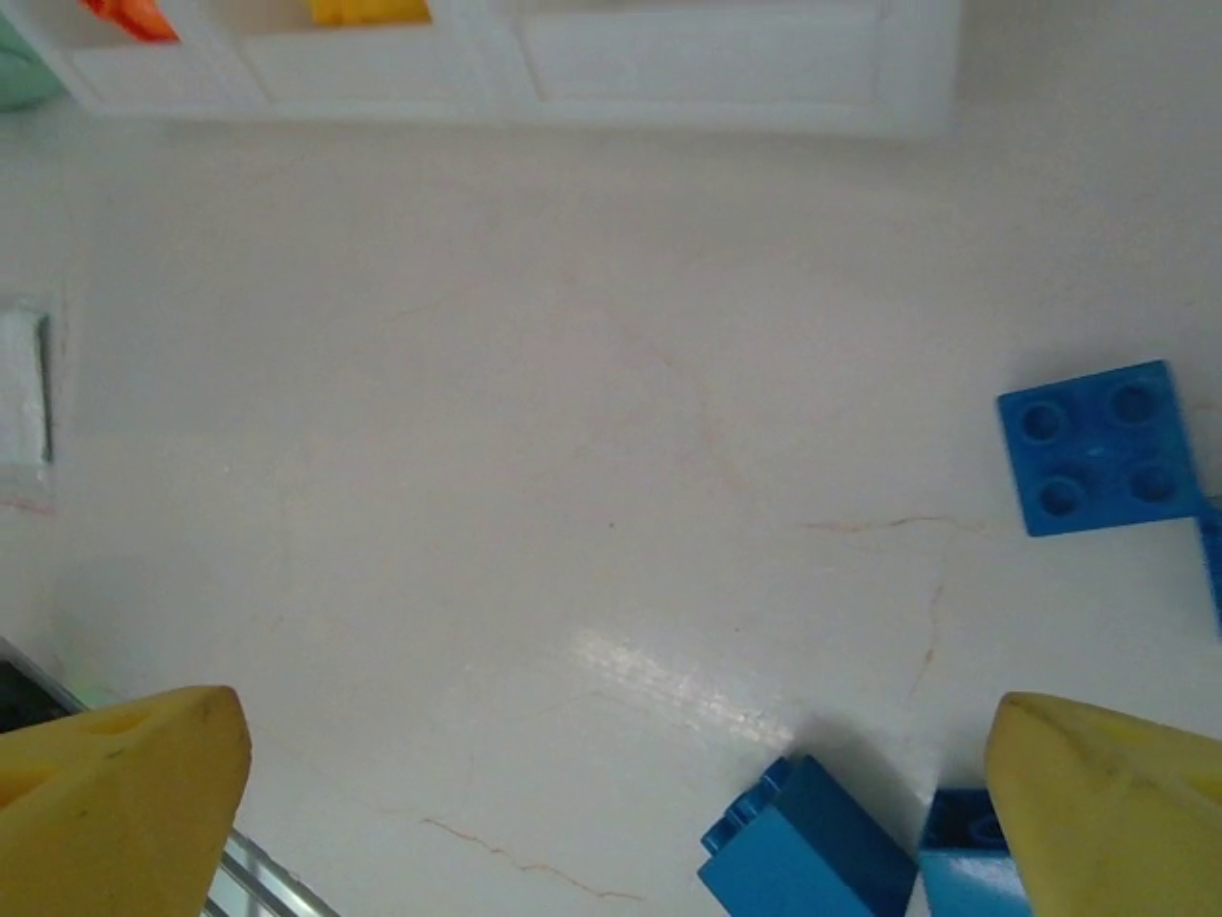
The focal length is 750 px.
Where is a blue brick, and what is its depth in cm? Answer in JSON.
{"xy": [1096, 444], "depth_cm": 15.3}
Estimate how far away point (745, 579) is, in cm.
21.4
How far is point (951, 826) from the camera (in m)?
0.17
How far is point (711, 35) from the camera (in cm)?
16.8
